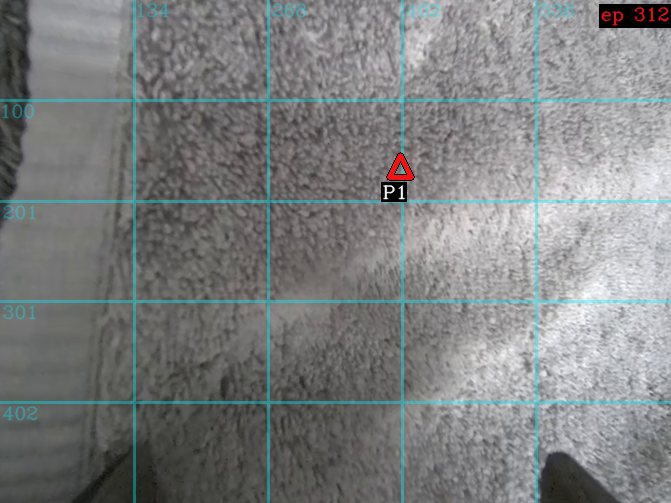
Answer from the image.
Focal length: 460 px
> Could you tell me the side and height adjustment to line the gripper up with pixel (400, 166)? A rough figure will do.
right: 1 inch, up: 2 inches
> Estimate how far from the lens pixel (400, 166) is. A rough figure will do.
4 inches
